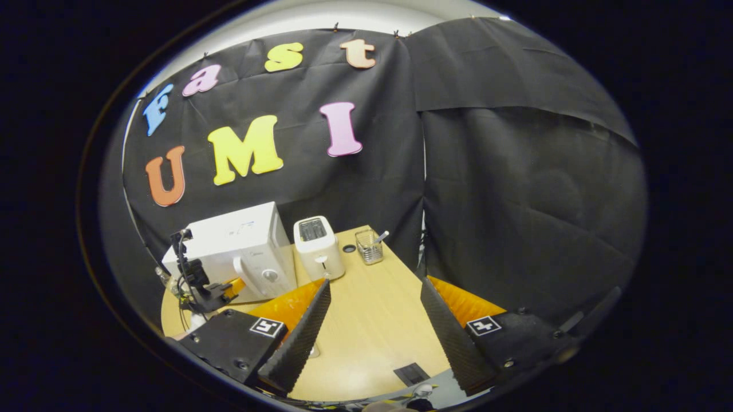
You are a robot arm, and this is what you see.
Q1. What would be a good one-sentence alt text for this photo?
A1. A fisheye view past two gripper fingers shows a table with a white microwave and toaster in front of a dark curtain decorated with colourful letters.

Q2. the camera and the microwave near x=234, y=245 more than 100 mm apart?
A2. yep

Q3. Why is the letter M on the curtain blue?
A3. It isn't blue; the M is yellow.

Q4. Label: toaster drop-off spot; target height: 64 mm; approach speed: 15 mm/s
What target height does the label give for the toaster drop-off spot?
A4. The label gives a target height of 64 mm.

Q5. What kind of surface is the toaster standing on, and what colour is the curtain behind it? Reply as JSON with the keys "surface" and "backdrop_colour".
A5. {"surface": "light wooden table", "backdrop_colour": "black"}

